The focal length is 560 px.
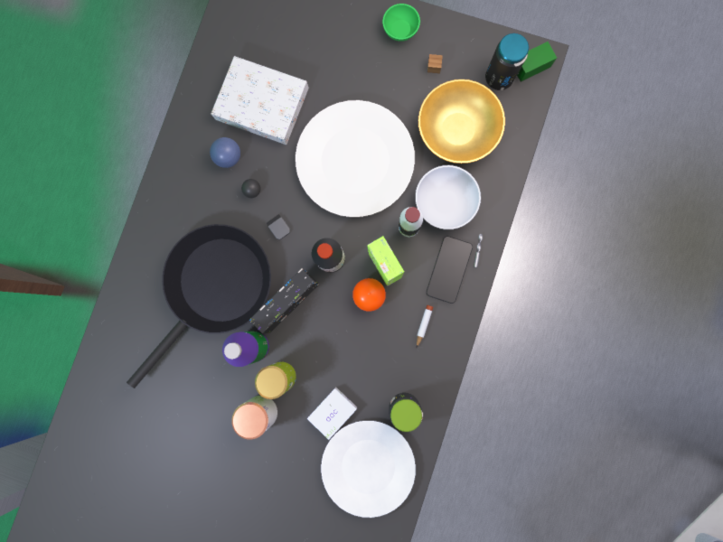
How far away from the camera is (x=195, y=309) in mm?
1253

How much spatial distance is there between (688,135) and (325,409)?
186.5cm

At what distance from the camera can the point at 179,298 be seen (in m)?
1.244

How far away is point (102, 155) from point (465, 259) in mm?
1694

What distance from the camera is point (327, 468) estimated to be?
120.0 cm

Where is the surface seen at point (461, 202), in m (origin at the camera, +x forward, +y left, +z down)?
(1.252, -0.224, -0.153)

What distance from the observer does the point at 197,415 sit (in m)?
1.235

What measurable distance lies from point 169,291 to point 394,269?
50.8 centimetres

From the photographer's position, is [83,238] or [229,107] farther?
[83,238]

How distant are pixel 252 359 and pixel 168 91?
1577 mm

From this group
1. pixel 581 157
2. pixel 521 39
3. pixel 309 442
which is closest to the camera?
pixel 521 39

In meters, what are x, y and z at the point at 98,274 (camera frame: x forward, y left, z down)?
(2.215, 1.041, 0.013)

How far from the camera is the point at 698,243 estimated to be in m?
2.144

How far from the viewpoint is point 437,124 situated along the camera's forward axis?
4.167 ft

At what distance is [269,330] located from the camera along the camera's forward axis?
120.5cm

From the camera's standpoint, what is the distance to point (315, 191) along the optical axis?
125.4 centimetres

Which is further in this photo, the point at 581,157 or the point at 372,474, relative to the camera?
the point at 581,157

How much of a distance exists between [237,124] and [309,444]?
73.2 centimetres

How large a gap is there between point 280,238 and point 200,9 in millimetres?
1527

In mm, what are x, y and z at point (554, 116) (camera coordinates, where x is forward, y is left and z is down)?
(2208, -762, -609)

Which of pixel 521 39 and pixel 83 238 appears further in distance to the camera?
pixel 83 238

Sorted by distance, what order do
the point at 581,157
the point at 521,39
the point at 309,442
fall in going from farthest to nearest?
the point at 581,157 → the point at 309,442 → the point at 521,39

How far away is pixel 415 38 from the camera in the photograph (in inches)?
51.02
